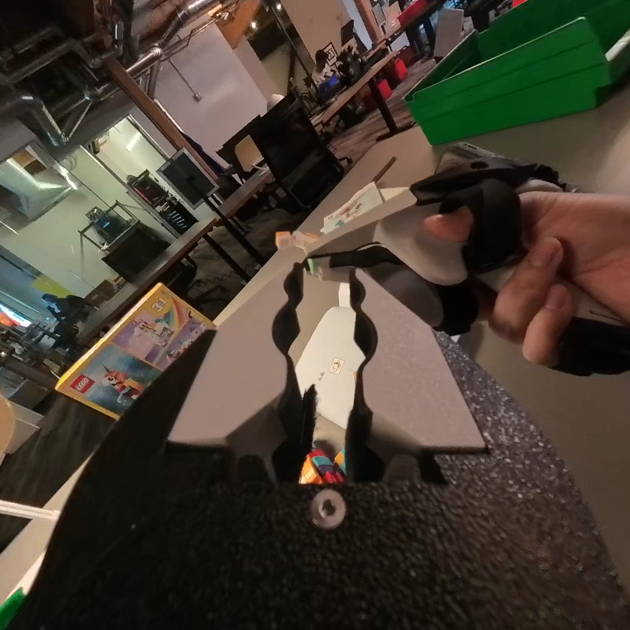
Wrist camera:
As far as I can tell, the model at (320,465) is 22.5 cm from the camera.
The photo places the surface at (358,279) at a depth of 12.1 cm.
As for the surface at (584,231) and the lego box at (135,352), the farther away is the lego box at (135,352).
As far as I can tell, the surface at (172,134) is 437.0 cm from the camera.
